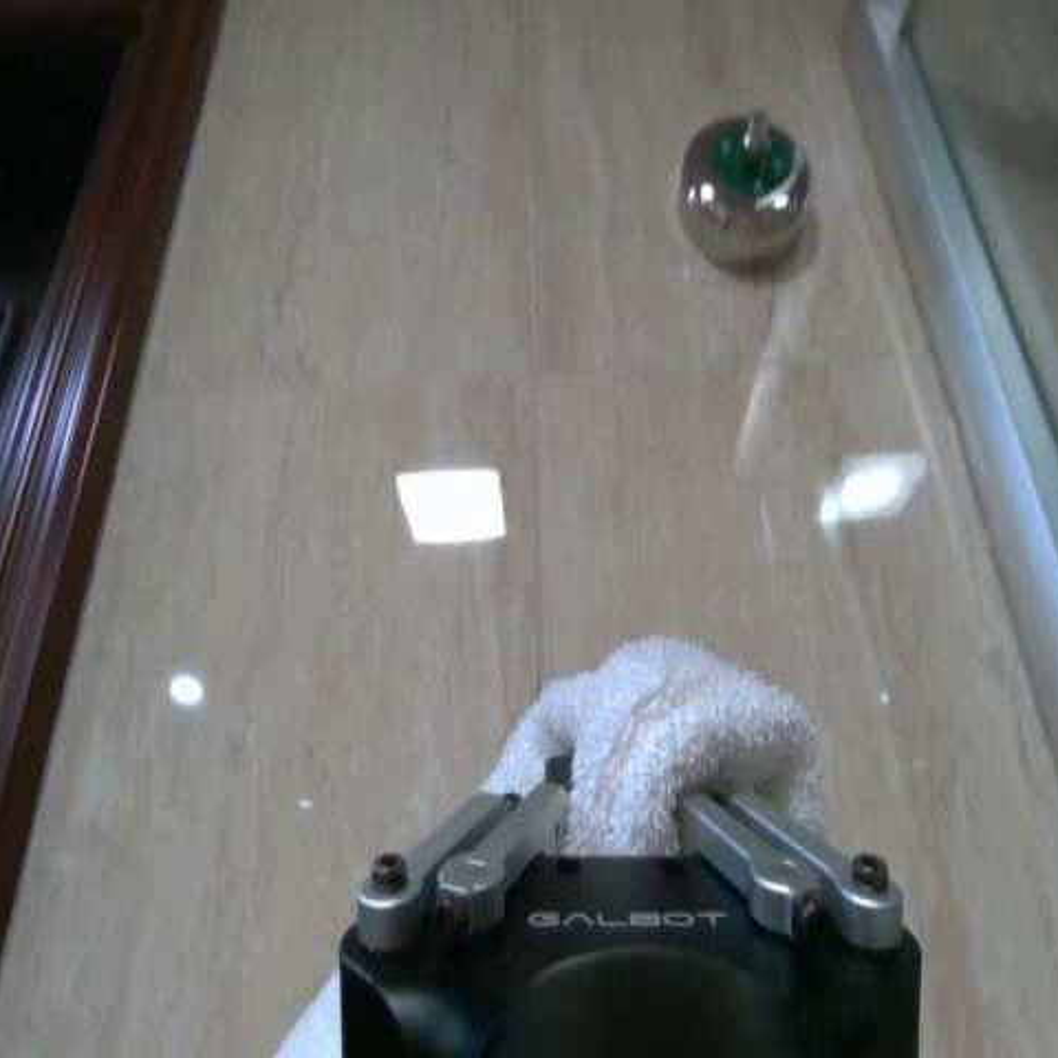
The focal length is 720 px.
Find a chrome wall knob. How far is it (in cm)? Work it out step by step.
Pixel: (743, 188)
Edges: (679, 190), (807, 190)
Size in pixels = 807 - 679 = 128 px
True size ≈ 8.1 cm
Depth = focal length * true size / size in pixels = 720 * 8.1 / 128 = 45.6 cm
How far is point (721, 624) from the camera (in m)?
0.356
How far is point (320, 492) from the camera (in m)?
0.393
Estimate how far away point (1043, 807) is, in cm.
32.3
